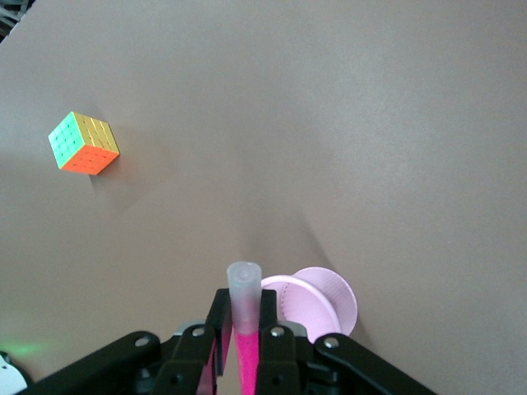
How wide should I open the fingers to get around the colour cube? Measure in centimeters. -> 10 centimeters
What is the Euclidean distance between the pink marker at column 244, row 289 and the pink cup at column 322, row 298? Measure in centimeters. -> 11 centimeters
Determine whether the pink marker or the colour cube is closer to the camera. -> the pink marker
